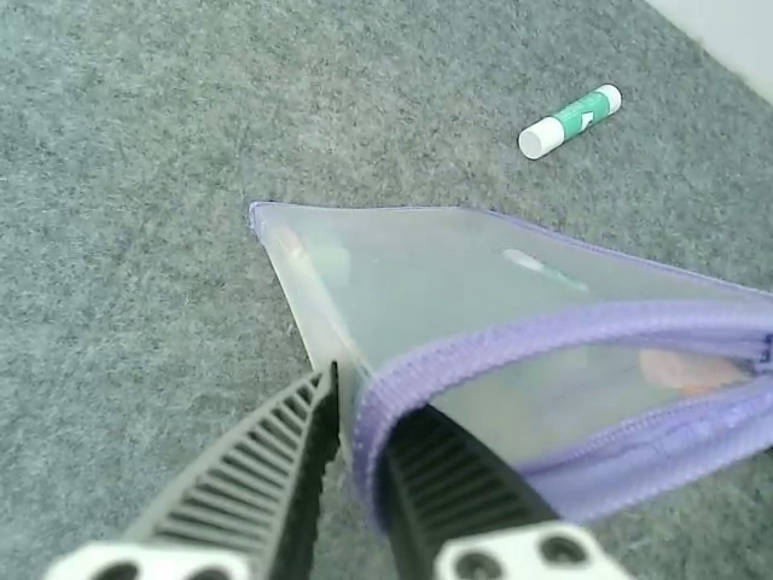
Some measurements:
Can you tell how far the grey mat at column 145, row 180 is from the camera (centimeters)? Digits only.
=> 27.9
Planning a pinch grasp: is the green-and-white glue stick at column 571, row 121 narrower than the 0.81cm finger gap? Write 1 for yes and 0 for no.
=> 0
